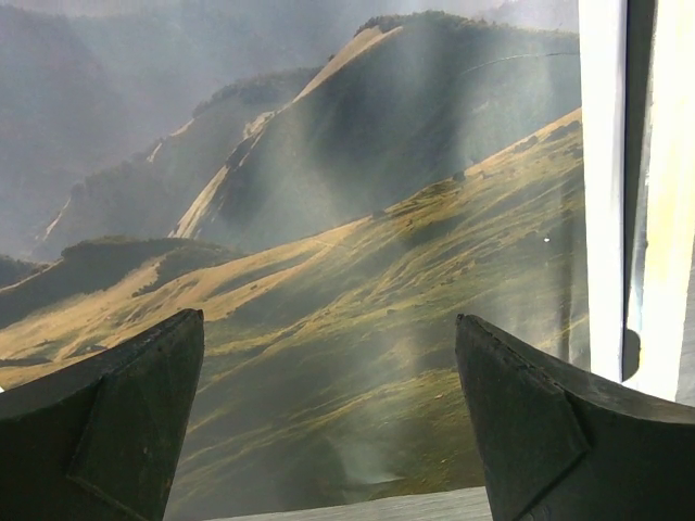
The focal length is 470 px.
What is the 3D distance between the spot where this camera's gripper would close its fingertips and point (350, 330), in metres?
0.055

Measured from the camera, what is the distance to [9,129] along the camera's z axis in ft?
0.508

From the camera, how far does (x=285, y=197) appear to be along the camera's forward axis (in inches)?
6.56

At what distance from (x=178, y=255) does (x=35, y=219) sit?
55 millimetres

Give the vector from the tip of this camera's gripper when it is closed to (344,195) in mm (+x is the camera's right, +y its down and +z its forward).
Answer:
(5, -42, 17)

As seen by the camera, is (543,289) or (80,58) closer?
(80,58)

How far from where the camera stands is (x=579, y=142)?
0.501 ft

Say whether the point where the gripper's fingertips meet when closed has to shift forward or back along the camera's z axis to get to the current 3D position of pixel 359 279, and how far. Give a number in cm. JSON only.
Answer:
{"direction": "forward", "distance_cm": 3.8}

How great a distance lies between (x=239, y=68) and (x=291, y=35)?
0.75 inches

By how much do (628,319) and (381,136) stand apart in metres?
0.123

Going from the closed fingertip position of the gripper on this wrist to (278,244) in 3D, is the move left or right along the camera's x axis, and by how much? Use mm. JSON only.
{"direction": "left", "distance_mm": 20}

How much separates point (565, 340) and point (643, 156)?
88mm

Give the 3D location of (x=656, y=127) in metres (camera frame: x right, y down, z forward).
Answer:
(0.087, -0.038, 0.134)

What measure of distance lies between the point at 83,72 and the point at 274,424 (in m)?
0.180

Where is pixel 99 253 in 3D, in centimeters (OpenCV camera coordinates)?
(-9.8, -0.3, 18.3)

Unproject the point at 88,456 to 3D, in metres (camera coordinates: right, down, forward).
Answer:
(-0.045, 0.034, 0.079)

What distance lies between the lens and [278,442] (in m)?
0.250

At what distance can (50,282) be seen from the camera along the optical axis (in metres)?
0.192

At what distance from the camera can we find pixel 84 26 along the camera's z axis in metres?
0.136

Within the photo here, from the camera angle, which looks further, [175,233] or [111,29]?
[175,233]

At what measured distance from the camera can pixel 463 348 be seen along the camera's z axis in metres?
0.141

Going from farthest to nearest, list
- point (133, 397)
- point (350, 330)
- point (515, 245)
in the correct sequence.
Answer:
1. point (350, 330)
2. point (515, 245)
3. point (133, 397)

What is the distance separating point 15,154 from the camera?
0.160 meters

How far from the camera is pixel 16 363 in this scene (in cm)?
22.1

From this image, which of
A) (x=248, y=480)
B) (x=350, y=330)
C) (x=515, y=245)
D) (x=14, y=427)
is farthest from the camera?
(x=248, y=480)

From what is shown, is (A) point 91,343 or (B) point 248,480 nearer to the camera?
(A) point 91,343

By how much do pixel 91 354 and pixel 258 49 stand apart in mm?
162
